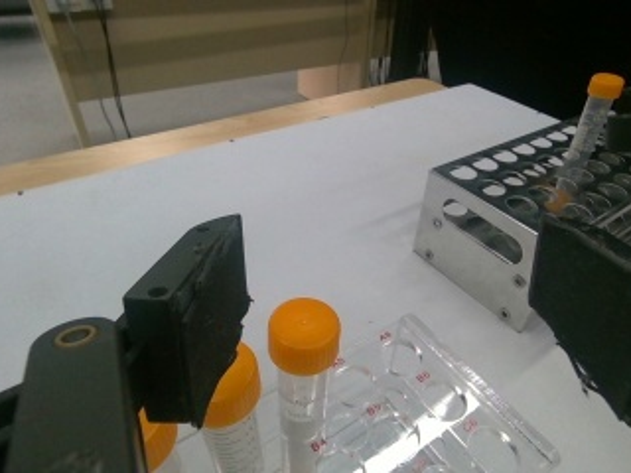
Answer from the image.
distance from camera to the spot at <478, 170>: 28.8 cm.
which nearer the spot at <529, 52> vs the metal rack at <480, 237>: The metal rack at <480, 237>.
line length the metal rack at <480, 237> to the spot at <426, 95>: 37.9 cm.
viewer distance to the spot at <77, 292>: 29.4 cm.
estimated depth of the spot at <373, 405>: 15.7 cm.
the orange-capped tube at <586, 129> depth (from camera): 30.1 cm.
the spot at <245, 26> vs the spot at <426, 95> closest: The spot at <426, 95>.
